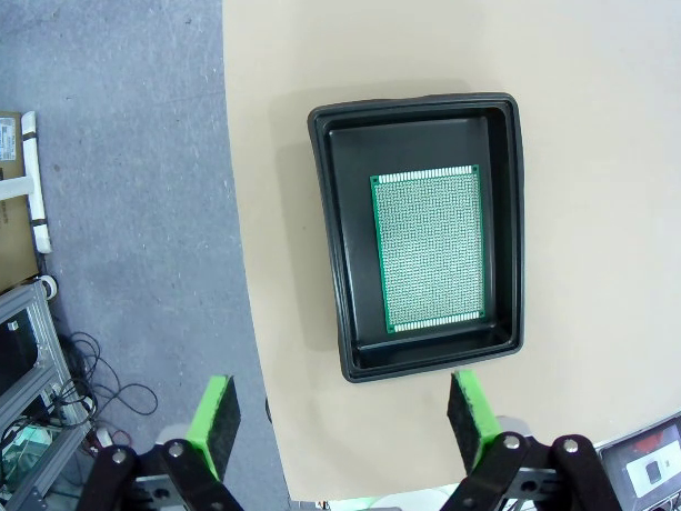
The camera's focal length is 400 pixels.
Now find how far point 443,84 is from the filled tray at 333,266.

14.9 cm

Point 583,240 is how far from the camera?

The depth is 29.5 cm.

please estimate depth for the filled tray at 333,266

25.5 cm.

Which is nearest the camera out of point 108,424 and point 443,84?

Point 443,84 is closest.

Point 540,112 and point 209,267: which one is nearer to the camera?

That's point 540,112.

